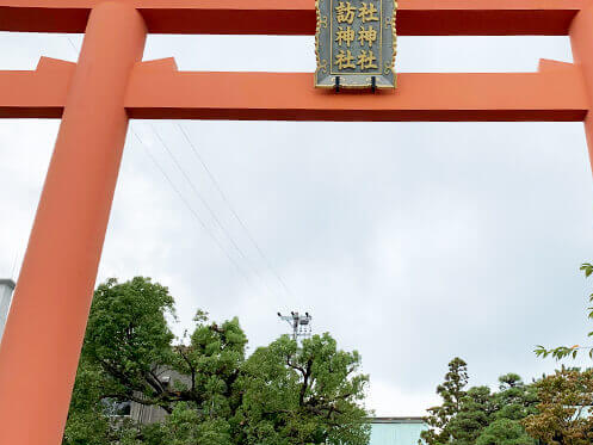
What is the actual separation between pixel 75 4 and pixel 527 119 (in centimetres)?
411

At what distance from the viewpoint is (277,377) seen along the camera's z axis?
16.1 m

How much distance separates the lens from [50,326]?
4653 millimetres

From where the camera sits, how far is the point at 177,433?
617 inches

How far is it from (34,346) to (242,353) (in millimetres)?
12651

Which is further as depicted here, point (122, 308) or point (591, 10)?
point (122, 308)

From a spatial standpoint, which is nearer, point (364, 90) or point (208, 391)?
point (364, 90)

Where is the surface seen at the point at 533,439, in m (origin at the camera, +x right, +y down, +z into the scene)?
(6.04, 5.53, 15.57)

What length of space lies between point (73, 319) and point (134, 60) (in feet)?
7.59

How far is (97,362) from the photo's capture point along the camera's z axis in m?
16.8

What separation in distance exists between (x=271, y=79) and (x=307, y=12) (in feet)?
2.54

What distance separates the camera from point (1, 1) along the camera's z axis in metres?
5.81

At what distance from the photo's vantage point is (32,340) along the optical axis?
460 centimetres

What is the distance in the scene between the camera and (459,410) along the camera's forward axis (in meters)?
20.1

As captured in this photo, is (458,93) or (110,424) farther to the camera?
(110,424)

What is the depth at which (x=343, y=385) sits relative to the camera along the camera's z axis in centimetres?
1675

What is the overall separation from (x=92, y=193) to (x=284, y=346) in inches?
472

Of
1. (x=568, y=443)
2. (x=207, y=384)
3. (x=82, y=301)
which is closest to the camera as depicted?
(x=82, y=301)

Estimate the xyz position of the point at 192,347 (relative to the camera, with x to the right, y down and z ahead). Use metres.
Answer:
(-2.72, 3.32, 17.19)

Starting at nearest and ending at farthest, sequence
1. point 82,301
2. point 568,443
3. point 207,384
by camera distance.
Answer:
point 82,301
point 568,443
point 207,384

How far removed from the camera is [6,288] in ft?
76.3

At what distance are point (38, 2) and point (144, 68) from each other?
3.79 ft

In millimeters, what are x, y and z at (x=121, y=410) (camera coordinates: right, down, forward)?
(-4881, 5302, 18455)
